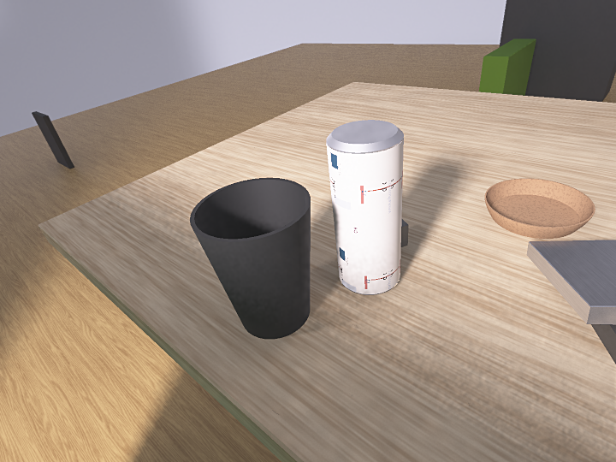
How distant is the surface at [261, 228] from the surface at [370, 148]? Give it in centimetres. ~11.3 cm
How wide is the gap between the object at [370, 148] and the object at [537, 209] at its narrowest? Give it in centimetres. ~11.3 cm
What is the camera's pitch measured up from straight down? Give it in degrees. ~56 degrees
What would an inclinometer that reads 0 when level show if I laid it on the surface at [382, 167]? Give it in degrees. ~90 degrees
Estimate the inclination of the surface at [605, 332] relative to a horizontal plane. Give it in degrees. ~90 degrees
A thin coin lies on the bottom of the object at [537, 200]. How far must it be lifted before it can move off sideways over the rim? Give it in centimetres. ~1.5 cm
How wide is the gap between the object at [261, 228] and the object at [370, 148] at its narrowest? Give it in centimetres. ~2.0 cm
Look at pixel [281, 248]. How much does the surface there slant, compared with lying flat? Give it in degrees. ~83 degrees
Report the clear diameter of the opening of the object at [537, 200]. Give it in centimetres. ~9.1 cm
